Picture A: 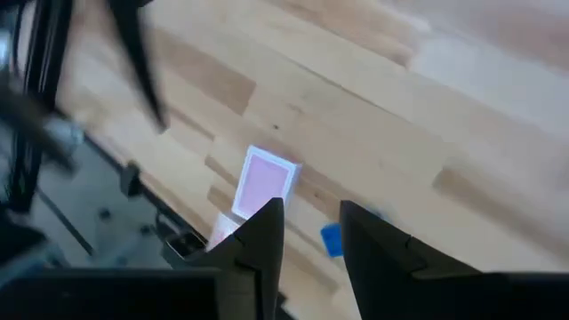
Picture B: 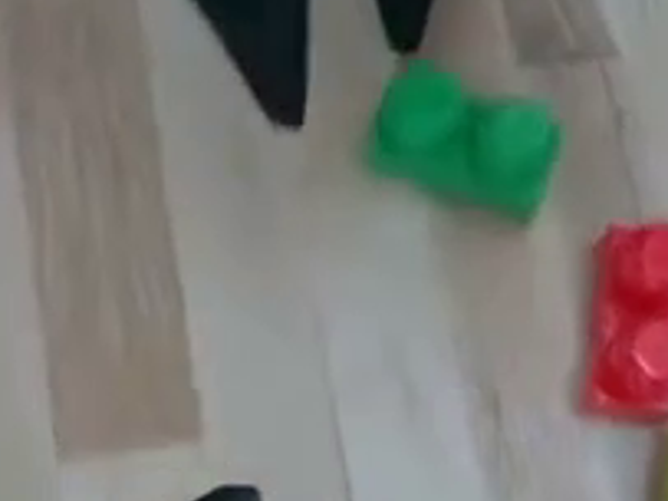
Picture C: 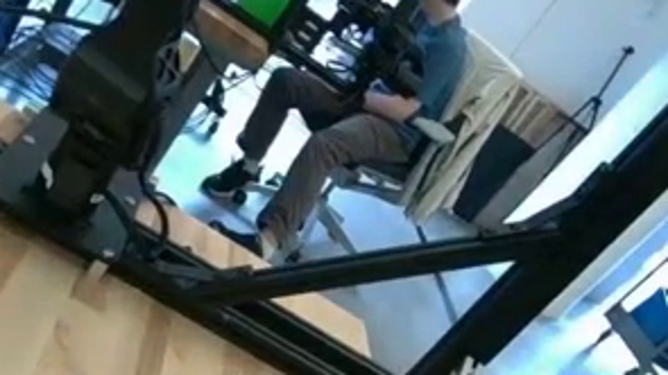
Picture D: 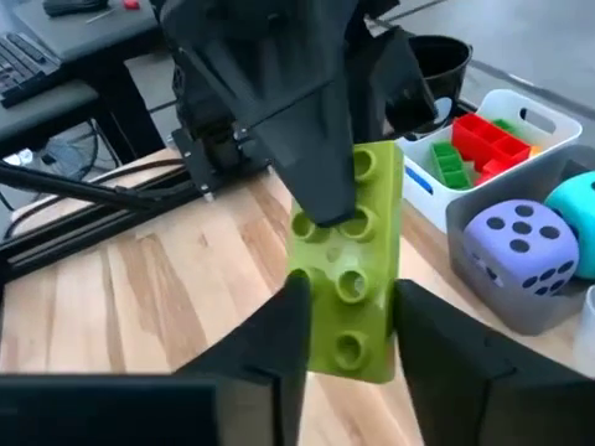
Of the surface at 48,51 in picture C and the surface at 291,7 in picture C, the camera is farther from the surface at 48,51 in picture C.
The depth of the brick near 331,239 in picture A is 308 millimetres.
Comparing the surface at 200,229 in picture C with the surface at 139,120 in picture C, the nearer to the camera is the surface at 139,120 in picture C.
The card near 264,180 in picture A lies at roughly 342 millimetres from the camera.
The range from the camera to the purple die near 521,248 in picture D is 355 millimetres.
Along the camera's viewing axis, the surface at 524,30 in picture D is 2585 millimetres out.
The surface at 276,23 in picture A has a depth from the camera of 337 millimetres.
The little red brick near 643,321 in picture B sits 335 millimetres from the camera.
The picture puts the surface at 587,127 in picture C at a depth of 4742 millimetres.
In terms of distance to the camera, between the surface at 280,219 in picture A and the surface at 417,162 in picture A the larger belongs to the surface at 417,162 in picture A.
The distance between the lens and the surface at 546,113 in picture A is 237 millimetres.
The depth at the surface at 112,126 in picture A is 492 millimetres.
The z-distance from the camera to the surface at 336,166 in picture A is 322 millimetres.
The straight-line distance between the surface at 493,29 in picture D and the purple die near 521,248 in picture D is 2932 millimetres.
